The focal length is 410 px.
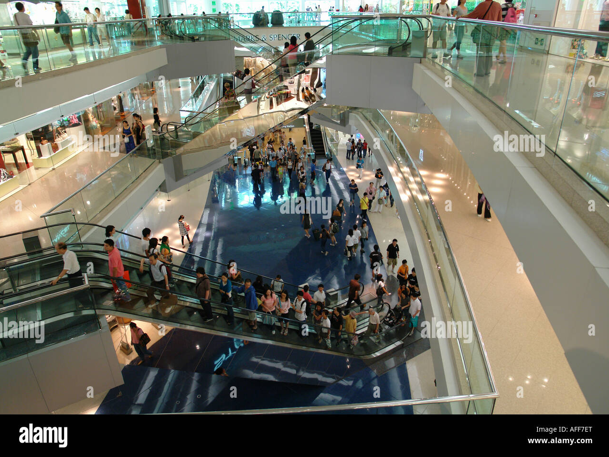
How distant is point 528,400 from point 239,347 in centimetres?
845

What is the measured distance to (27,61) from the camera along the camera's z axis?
709 cm

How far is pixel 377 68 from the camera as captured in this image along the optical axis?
9.71 meters

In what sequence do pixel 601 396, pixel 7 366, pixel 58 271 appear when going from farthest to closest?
1. pixel 58 271
2. pixel 7 366
3. pixel 601 396

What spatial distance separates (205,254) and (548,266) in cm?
1250

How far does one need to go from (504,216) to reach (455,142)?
6.87 feet

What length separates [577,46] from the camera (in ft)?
9.21

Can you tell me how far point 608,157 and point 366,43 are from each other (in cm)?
843

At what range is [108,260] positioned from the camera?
732cm

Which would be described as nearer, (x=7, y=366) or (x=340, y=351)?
(x=7, y=366)

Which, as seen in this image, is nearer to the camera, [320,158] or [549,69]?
[549,69]

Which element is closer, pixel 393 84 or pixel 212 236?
pixel 393 84

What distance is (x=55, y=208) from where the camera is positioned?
7.47 m

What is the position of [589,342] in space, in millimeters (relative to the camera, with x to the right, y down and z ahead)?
(1623, 646, 2333)

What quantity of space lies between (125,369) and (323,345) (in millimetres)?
5329

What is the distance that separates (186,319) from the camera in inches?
311

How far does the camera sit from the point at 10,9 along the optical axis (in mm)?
13373

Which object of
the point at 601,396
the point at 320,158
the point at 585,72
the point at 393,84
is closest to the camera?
the point at 601,396

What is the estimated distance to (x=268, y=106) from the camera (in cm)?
1300

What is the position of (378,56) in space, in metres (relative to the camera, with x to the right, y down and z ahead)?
(1.72, -4.03, 9.62)

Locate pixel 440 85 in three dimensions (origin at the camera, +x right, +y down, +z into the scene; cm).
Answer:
(220, -231, 663)

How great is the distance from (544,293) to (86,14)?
59.3 ft
